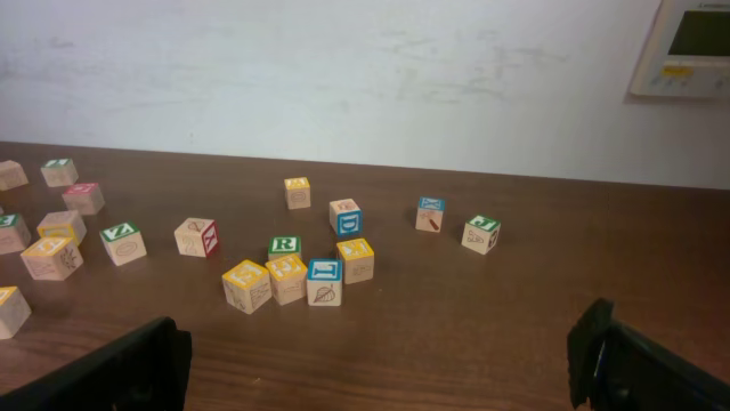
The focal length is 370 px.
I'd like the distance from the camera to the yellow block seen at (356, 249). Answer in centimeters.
37.0 cm
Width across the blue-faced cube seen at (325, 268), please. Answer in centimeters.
3.0 cm
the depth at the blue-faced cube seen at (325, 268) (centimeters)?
34.1 cm
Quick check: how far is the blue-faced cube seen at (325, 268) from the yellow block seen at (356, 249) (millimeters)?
43 mm
